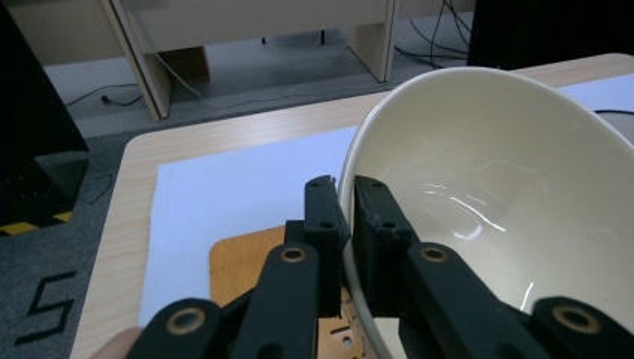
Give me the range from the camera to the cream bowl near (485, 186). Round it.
That's 14 cm.
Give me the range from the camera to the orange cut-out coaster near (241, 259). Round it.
That's 26 cm.
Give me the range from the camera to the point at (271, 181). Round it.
That's 33 cm.
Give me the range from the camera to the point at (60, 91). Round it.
That's 186 cm.
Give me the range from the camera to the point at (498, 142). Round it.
That's 13 cm.
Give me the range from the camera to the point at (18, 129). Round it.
That's 110 cm.
